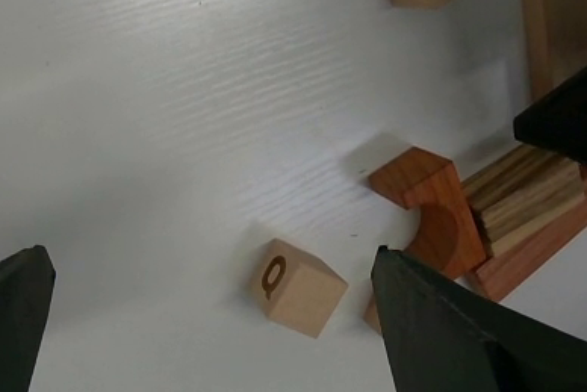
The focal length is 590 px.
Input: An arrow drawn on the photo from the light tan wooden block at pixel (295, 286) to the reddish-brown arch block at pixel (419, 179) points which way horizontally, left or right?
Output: right
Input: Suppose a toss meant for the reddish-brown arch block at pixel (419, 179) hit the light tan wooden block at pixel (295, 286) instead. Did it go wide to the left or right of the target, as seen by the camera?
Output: left
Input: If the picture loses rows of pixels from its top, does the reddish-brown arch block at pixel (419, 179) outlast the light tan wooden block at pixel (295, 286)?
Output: no
